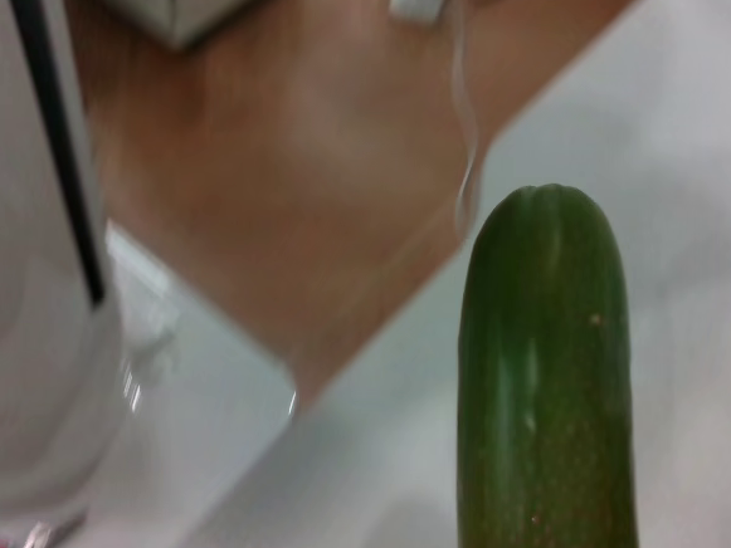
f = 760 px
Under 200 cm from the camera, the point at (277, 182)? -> Yep.
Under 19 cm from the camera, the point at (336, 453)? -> Nope.
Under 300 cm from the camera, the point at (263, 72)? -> Yep.
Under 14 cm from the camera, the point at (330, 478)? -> Nope.
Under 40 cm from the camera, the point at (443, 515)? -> Yep.
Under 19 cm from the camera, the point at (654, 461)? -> Nope.
